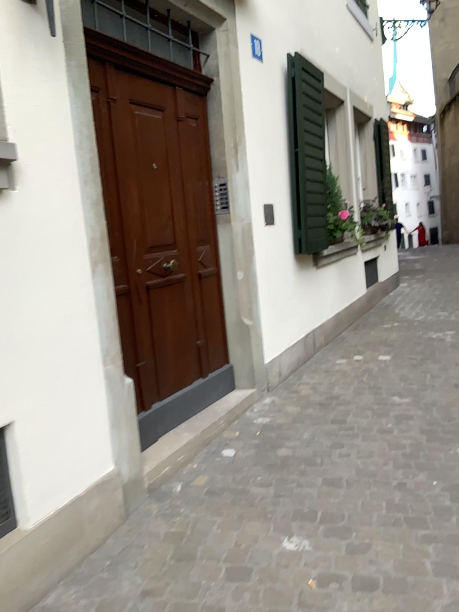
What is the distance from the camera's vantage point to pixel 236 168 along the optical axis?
387 cm

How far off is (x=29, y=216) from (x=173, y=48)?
1824mm

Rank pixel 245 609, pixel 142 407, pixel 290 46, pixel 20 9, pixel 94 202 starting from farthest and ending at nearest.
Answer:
pixel 290 46 > pixel 142 407 > pixel 94 202 > pixel 20 9 > pixel 245 609

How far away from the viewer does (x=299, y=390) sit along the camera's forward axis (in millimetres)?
4070

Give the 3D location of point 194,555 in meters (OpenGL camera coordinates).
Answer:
(-0.13, -0.90, -2.24)

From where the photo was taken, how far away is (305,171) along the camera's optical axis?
190 inches

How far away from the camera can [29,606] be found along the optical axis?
2008mm

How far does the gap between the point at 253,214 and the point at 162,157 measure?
90cm

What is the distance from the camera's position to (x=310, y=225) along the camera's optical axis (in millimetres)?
4863

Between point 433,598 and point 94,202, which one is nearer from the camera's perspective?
point 433,598

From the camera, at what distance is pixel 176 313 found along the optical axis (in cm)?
343

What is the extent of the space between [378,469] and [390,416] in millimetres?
732

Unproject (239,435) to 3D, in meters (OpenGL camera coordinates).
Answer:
(0.05, -0.70, -3.32)

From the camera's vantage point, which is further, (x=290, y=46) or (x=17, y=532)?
(x=290, y=46)

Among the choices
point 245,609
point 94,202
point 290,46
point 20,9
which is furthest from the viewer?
point 290,46

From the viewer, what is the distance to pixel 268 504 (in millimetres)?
2579

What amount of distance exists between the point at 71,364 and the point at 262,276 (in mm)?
1991

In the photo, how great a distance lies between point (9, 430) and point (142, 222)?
56.4 inches

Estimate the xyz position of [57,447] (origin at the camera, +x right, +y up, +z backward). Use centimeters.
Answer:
(-61, -50, -219)

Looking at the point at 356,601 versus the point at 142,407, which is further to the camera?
the point at 142,407

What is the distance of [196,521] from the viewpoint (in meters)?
2.48

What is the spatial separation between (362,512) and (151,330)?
4.45 ft

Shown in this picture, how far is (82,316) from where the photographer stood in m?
2.40
